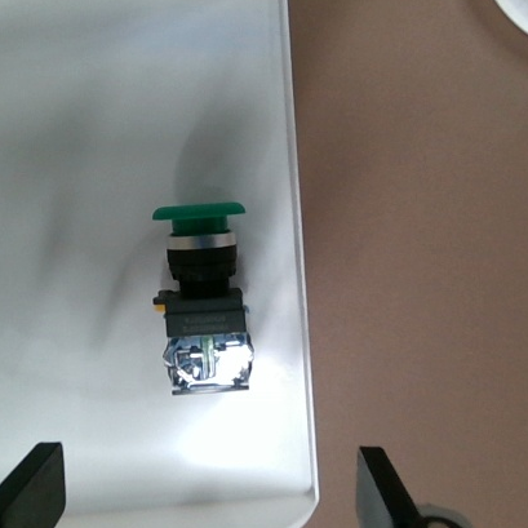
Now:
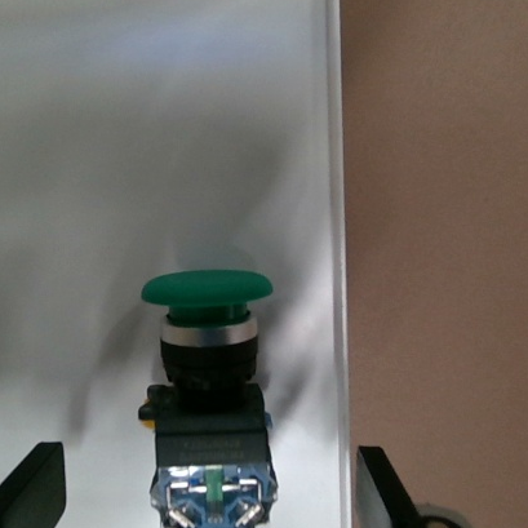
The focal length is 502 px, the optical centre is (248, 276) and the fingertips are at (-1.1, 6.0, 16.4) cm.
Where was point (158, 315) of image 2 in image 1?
[164, 237]
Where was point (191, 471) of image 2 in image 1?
[191, 340]
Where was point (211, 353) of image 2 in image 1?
[202, 253]
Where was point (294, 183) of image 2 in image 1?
[260, 140]
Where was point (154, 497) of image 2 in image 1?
[166, 360]
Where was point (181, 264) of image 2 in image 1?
[179, 198]
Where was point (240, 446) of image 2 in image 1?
[225, 320]
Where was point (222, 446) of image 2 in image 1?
[213, 321]
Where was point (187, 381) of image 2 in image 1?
[186, 275]
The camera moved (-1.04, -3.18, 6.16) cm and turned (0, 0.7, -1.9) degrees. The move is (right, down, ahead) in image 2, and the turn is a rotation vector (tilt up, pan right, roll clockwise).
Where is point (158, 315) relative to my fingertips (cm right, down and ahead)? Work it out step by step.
Same point in image 1: (164, 237)
Lens distortion: small
With the camera's turn undone = (164, 237) rotated by (0, -0.7, 1.9) degrees = (159, 234)
Disparity in y = 234 − 315 = -81 px
Pixels from centre = 234 − 276 = -42 px
Depth = (focal length × move down − pixels from centre × move ahead) ÷ disparity = (502 × (-3.18) − (-42) × 6.16) ÷ (-81) = (-1596.36 − (-258.72)) ÷ (-81) = -1337.64 ÷ (-81) = 16.5 cm
Right of the camera = (x − centre x) × depth ÷ focal length = (158 − 248) × 16.5 ÷ 502 = -3.0 cm
Down from the camera = (y − centre y) × depth ÷ focal length = (315 − 276) × 16.5 ÷ 502 = 1.3 cm
From the fingertips = (right, down, depth) − fingertips = (-3.0, 1.3, 16.5) − (-1.1, 6.0, 16.4) = (-1.9, -4.7, 0.1) cm
Between the fingers? no
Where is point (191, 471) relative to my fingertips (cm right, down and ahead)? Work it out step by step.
Same point in image 1: (191, 340)
Lens distortion: small
With the camera's turn undone = (191, 340) rotated by (0, -0.7, 1.9) degrees = (183, 338)
Disparity in y = 338 − 471 = -133 px
Pixels from centre = 338 − 276 = 62 px
Depth = (focal length × move down − pixels from centre × move ahead) ÷ disparity = (502 × (-3.18) − 62 × 6.16) ÷ (-133) = (-1596.36 − 381.92) ÷ (-133) = -1978.28 ÷ (-133) = 14.9 cm
Right of the camera = (x − centre x) × depth ÷ focal length = (191 − 248) × 14.9 ÷ 502 = -1.7 cm
Down from the camera = (y − centre y) × depth ÷ focal length = (471 − 276) × 14.9 ÷ 502 = 5.8 cm
From the fingertips = (right, down, depth) − fingertips = (-1.7, 5.8, 14.9) − (-1.1, 6.0, 16.4) = (-0.6, -0.2, -1.5) cm
Between the fingers? yes
